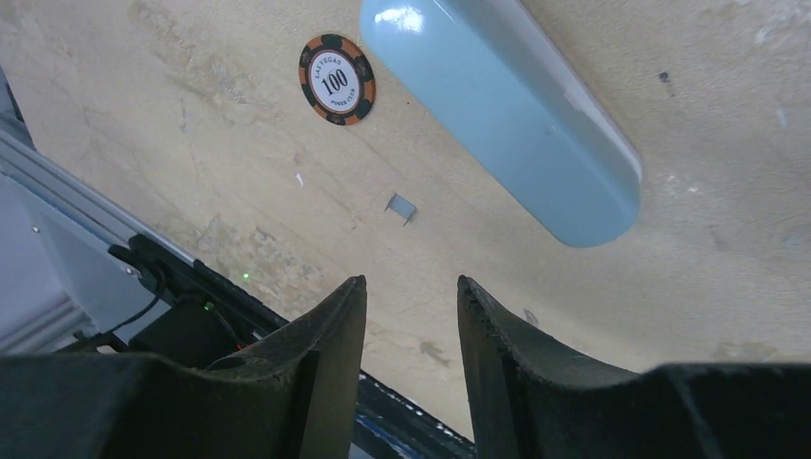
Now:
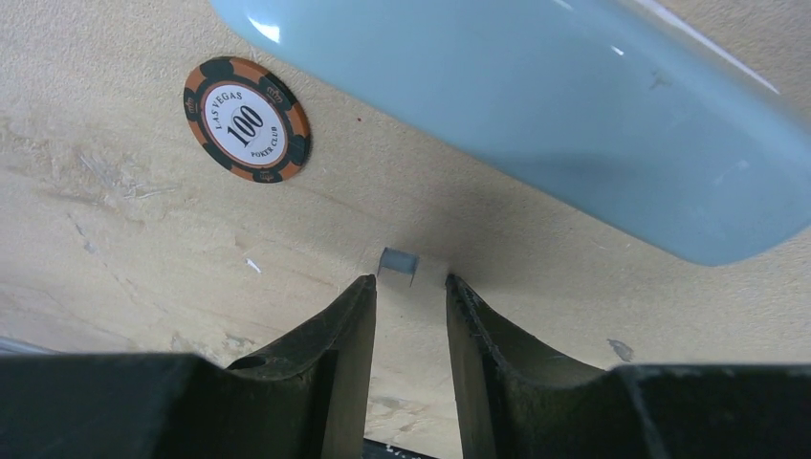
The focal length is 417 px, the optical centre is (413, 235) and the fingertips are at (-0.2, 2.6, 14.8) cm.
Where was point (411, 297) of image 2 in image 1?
[401, 236]
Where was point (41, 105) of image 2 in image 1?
[203, 22]
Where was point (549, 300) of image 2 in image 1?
[492, 267]
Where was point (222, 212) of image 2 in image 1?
[294, 134]
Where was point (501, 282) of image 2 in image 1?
[465, 244]
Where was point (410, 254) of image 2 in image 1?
[411, 204]
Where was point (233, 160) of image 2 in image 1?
[318, 101]
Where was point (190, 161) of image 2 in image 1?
[287, 92]
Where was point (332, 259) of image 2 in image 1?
[357, 191]
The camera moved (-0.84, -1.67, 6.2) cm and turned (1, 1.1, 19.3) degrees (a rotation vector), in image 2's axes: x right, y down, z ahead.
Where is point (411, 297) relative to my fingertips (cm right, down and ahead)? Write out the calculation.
In image 1: (401, 236)
Lens distortion: small
Corrected for the turn = (401, 236) rotated by (-1, -1.1, -19.3) degrees = (395, 248)
Shift in y = 248 - 297 = -49 px
Pixels from centre = 248 - 235 = 13 px
Depth = (focal length * move down - pixels from centre * move ahead) / shift = (417 * (-1.67) - 13 * 6.2) / (-49) = (-696.39 - 80.6) / (-49) = -776.99 / (-49) = 15.9 cm
Right of the camera = (x - centre x) * depth / focal length = (411 - 413) * 15.9 / 417 = -0.1 cm
Down from the camera = (y - centre y) * depth / focal length = (297 - 235) * 15.9 / 417 = 2.4 cm
From the fingertips = (right, down, depth) - fingertips = (-0.1, 2.4, 15.9) - (-0.2, 2.6, 14.8) = (0.1, -0.2, 1.1) cm
Between the fingers? maybe
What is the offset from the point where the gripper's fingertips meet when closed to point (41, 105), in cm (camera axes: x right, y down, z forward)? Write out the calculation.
In image 1: (203, 22)
Lens distortion: small
Corrected for the turn = (203, 22) rotated by (-1, -1.1, -19.3) degrees = (137, 111)
Shift in x = 137 - 41 = 96 px
Pixels from centre = 137 - 413 = -276 px
Depth = (focal length * move right - pixels from centre * move ahead) / shift = (417 * (-0.84) - (-276) * 6.2) / 96 = (-350.28 - (-1711.2)) / 96 = 1360.92 / 96 = 14.2 cm
Right of the camera ~ -12.8 cm
Down from the camera ~ -4.5 cm
From the fingertips = (right, down, depth) - fingertips = (-12.8, -4.5, 14.2) - (-0.2, 2.6, 14.8) = (-12.6, -7.1, -0.6) cm
Between the fingers? no
